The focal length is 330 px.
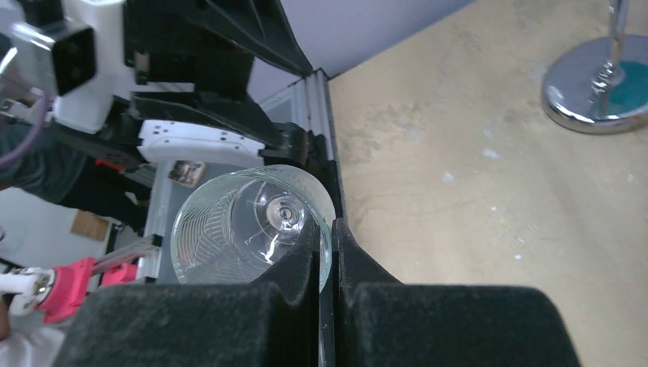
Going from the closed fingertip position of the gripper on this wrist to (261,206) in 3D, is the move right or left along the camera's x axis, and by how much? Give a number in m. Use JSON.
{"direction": "left", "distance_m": 0.034}

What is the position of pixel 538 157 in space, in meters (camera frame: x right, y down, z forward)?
(0.288, -0.044, 0.455)

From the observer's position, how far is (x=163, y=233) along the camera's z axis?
0.84 metres

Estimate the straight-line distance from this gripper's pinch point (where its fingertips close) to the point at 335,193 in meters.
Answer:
0.45

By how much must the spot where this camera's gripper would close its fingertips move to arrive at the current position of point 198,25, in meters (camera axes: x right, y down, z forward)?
(-0.089, -0.128, 0.078)

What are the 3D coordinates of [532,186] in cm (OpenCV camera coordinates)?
(27.3, -0.4, 44.5)

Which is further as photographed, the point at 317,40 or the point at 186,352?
the point at 317,40

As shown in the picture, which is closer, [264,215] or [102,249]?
[264,215]

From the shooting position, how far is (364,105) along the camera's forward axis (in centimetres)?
66.8

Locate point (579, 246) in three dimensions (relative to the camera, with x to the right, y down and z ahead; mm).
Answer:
(297, 68, 390)

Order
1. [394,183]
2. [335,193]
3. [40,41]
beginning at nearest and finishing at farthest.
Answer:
[40,41]
[394,183]
[335,193]

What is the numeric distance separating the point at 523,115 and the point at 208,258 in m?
0.50

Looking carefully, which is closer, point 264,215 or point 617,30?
point 264,215

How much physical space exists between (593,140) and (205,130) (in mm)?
549

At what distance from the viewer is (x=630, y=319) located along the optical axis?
343 millimetres

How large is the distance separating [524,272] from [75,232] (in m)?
2.88

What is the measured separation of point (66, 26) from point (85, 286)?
0.91 m

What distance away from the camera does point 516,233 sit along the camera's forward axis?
1.416 feet

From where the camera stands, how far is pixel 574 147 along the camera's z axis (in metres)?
0.43

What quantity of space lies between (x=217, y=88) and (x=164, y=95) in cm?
4.4

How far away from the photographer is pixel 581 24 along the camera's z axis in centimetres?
49.9

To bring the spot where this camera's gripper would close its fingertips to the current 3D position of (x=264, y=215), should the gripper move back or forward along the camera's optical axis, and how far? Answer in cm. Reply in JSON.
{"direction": "forward", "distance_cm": 2.4}

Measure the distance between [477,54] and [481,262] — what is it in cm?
36.3

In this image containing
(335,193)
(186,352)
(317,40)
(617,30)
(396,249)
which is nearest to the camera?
(186,352)

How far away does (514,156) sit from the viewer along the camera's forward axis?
47.2cm

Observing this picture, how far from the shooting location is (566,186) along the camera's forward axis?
422mm

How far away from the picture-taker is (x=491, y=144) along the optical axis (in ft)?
1.63
